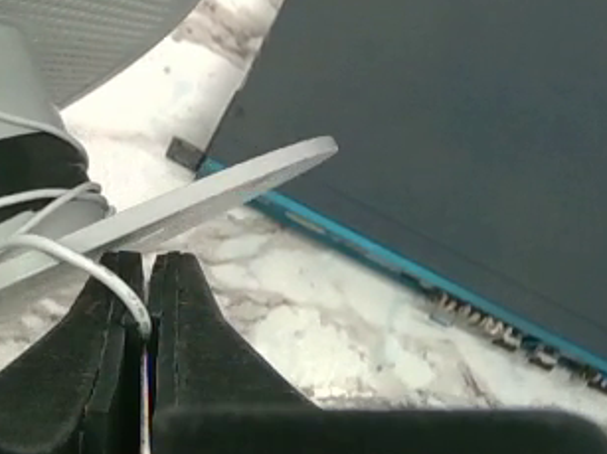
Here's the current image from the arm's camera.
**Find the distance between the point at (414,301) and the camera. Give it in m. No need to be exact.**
0.47 metres.

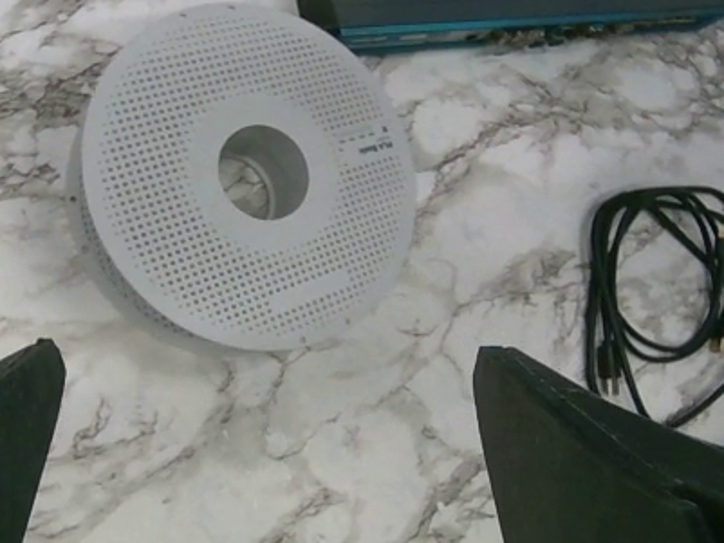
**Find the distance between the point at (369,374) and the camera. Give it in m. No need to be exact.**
0.48 metres.

